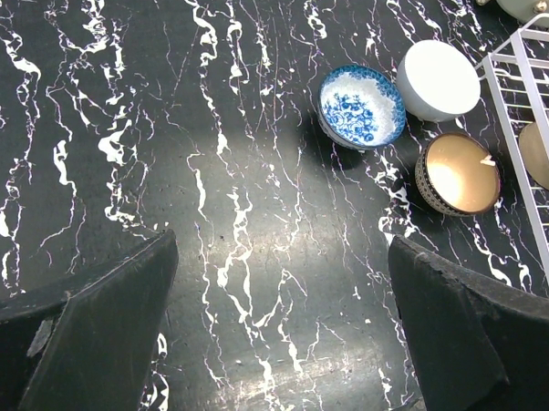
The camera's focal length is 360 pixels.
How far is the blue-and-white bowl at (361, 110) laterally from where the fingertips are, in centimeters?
Around 10.5 centimeters right.
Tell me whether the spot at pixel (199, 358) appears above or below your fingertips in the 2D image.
The spot at pixel (199, 358) appears below the fingertips in the 2D image.
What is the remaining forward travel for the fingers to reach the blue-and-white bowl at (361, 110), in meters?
0.325 meters or so.
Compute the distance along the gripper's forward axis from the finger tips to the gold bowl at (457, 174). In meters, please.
Around 0.254 meters forward.
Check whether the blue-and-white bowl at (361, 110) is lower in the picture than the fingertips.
No.
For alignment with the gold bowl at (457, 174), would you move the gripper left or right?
Pretty sure it's right.
